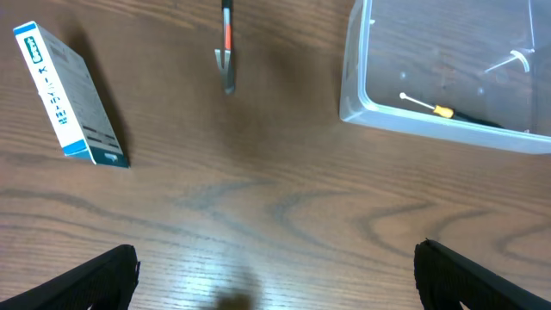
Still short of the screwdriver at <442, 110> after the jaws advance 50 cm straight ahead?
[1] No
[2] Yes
[1] No

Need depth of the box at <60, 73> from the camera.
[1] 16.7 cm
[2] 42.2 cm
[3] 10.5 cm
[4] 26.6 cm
[4] 26.6 cm

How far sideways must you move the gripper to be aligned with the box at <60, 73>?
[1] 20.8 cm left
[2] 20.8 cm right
[1] 20.8 cm left

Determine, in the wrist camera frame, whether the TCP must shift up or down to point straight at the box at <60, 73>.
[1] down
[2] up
[2] up

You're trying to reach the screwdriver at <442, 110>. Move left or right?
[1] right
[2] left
[1] right

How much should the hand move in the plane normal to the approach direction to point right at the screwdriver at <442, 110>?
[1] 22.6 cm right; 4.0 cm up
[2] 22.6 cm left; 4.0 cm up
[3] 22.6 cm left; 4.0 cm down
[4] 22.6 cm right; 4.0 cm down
[4] 22.6 cm right; 4.0 cm down

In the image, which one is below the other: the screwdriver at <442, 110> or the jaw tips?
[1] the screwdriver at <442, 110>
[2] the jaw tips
[2] the jaw tips

